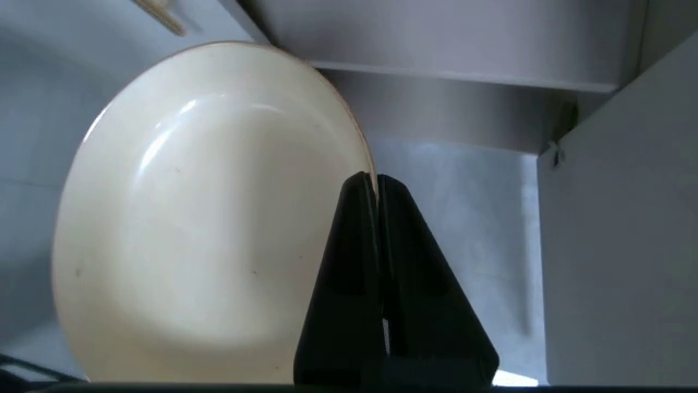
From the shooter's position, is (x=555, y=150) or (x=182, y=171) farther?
(x=555, y=150)

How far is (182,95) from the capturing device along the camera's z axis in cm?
17.3

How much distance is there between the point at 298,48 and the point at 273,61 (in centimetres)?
32.8

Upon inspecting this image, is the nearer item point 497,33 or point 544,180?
point 497,33

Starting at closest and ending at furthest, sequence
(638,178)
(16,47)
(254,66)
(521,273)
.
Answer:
(254,66) < (638,178) < (16,47) < (521,273)

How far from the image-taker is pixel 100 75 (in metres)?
0.596

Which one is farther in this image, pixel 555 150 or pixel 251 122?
pixel 555 150

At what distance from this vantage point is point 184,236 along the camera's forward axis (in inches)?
7.20

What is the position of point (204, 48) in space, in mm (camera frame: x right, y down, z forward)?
(-64, -65, 160)

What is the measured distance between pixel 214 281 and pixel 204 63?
0.344 ft

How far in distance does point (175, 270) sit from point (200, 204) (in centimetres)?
3.5

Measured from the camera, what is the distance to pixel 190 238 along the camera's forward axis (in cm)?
18.3

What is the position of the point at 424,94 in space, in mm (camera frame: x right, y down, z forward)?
(154, -200, 716)

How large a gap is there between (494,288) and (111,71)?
824 mm

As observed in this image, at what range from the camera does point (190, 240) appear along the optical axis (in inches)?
7.19

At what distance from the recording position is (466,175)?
816mm

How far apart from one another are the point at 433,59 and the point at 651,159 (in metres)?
0.232

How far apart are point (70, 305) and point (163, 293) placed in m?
0.037

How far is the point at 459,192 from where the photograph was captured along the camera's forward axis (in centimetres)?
81.5

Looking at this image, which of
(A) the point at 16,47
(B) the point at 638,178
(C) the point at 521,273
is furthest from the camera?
(C) the point at 521,273

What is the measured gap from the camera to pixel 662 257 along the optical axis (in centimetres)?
28.5

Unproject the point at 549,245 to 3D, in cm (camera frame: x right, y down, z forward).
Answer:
(33.4, 8.4, 59.1)

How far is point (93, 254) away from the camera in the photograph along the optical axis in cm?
16.8
